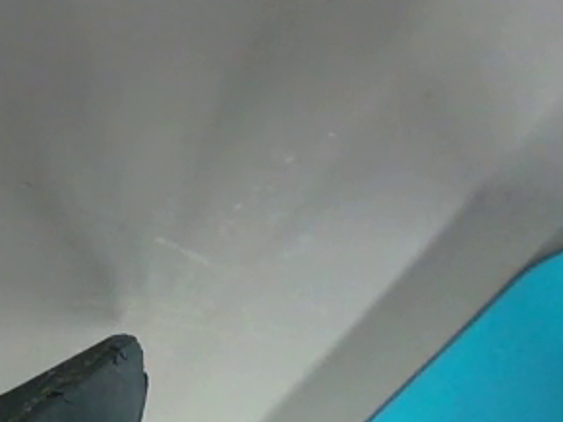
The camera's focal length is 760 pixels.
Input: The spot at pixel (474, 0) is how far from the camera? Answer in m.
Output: 0.132 m
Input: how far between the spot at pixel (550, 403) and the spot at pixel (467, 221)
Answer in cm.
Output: 4.2 cm
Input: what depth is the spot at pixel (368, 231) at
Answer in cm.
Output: 15.7 cm
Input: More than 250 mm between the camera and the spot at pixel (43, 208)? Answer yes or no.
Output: no
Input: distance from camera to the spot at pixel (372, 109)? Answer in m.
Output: 0.141 m
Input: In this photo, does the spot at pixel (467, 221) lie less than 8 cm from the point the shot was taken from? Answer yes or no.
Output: no
